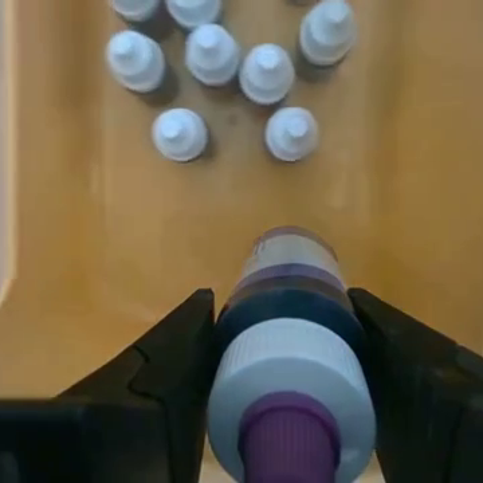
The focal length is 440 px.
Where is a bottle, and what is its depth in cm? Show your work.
Pixel: (142, 73)
Edge pixels: (117, 81), (162, 57)
Size in pixels = √((162 - 117)² + (81 - 57)²) = 51 px
Actual size ≈ 1.7 cm
Depth = focal length · actual size / size in pixels = 440 · 1.7 / 51 = 14.7 cm
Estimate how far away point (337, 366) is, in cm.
6.2
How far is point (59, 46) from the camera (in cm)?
15.6
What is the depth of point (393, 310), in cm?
9.0
